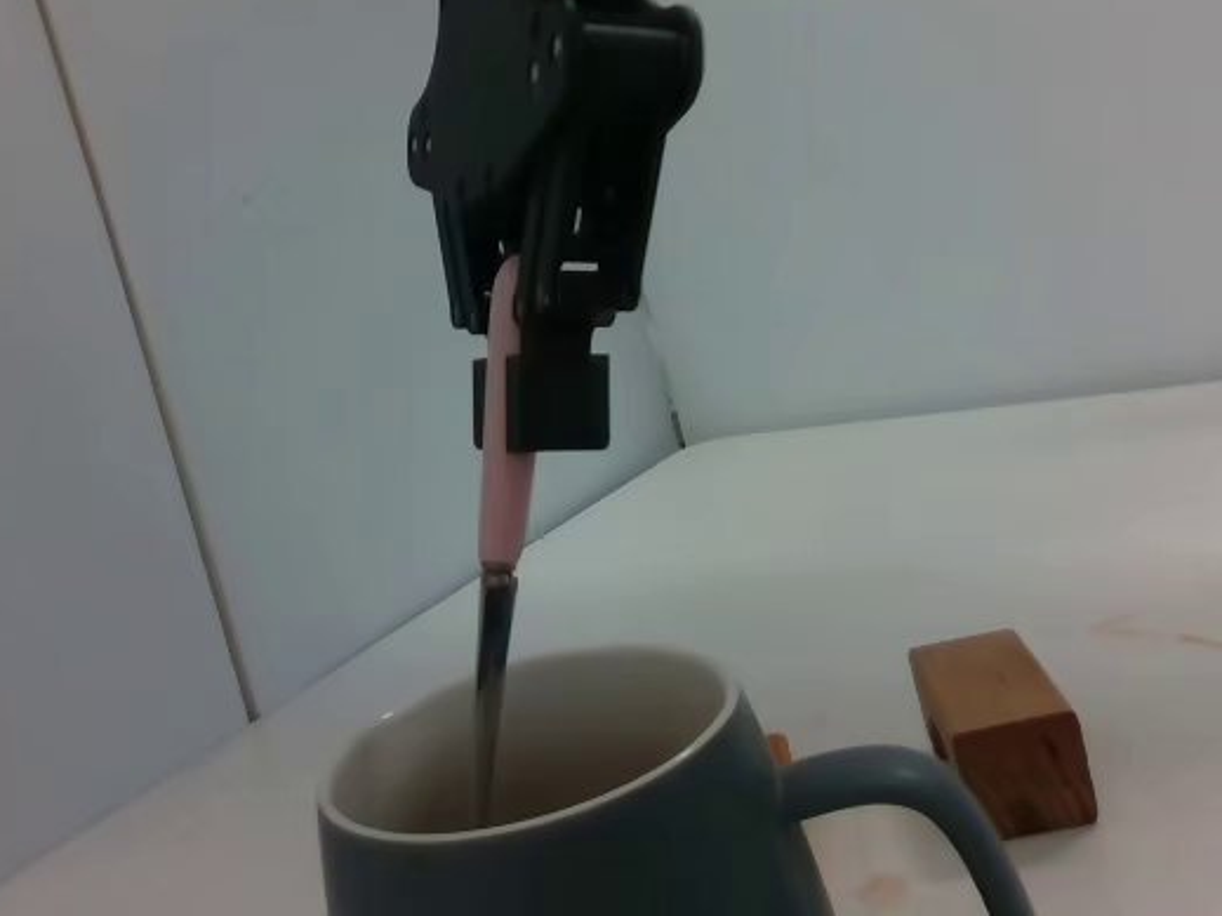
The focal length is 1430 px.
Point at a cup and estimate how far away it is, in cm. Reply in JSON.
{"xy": [643, 799], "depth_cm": 20.8}
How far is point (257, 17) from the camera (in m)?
0.625
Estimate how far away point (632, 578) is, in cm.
61.9
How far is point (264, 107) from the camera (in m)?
0.620
